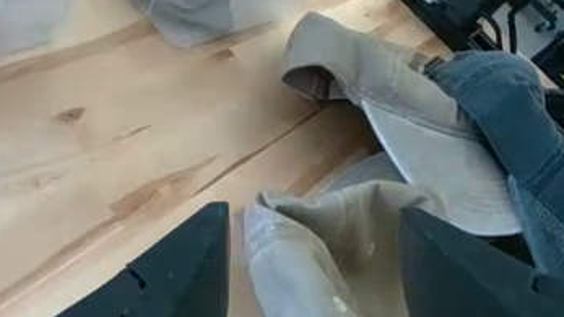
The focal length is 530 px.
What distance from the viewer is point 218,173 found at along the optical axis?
36.0 centimetres

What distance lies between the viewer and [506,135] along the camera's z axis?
0.39 meters

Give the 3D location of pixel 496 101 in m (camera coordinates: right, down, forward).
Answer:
(0.160, -0.043, 0.392)

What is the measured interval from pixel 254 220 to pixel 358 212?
71 mm

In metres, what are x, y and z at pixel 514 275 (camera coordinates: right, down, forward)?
(0.033, 0.017, 0.076)

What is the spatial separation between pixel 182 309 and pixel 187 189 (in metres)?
0.28

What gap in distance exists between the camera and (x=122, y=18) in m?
0.39

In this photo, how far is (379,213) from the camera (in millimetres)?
337

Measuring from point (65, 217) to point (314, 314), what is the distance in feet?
0.47

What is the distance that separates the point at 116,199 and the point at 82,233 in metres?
0.03

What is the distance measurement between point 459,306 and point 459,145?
328 millimetres

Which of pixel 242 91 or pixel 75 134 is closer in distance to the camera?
pixel 75 134

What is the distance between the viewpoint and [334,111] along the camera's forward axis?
0.47 metres

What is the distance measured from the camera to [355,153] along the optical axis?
0.45 metres

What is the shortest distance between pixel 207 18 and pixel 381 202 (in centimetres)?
19.7

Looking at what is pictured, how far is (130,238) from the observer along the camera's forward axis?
0.30 metres

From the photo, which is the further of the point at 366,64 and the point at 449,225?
the point at 366,64

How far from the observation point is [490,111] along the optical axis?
0.39 metres

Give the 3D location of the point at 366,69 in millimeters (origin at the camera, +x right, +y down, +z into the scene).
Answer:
(59, -63, 370)

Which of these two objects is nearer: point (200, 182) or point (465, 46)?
point (200, 182)

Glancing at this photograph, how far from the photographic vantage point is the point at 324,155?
0.43 m

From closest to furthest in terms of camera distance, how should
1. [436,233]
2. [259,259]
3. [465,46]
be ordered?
[436,233], [259,259], [465,46]

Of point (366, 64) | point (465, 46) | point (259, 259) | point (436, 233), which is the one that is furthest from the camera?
point (465, 46)
